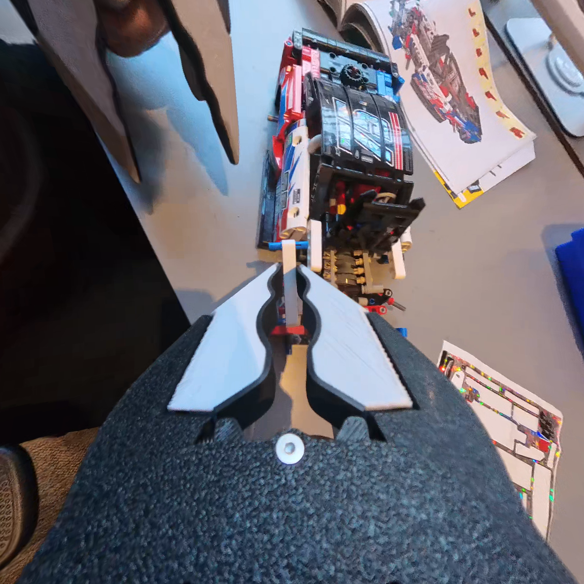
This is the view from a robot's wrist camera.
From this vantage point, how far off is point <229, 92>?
5.8 inches
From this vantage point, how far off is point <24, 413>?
9.0 inches
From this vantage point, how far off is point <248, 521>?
1.6 inches
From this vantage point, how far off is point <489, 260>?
11.2 inches
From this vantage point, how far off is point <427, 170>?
11.3 inches
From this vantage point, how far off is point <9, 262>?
7.6 inches
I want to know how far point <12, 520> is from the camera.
5.8 inches
